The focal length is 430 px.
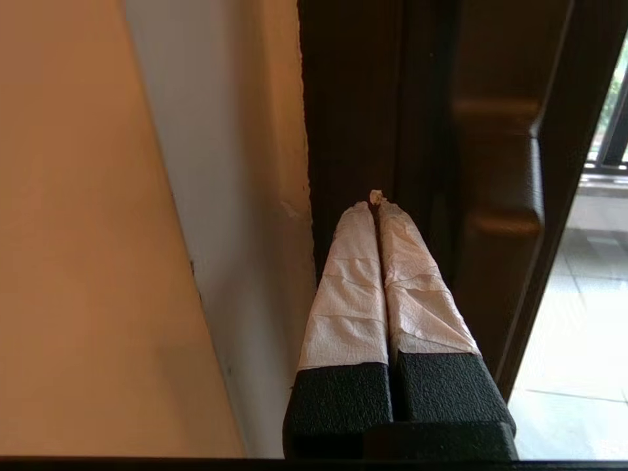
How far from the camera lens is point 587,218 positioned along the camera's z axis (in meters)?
1.722

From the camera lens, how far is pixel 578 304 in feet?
4.867

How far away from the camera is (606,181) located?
1.645 metres

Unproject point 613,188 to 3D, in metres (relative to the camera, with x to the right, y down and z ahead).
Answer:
(1.205, -0.192, 1.623)

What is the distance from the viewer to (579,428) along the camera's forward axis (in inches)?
43.89

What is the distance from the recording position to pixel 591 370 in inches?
49.52

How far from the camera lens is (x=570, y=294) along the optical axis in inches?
59.93

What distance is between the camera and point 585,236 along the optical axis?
1.759 metres

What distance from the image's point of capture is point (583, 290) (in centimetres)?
153.5

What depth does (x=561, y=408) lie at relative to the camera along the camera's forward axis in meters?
1.168
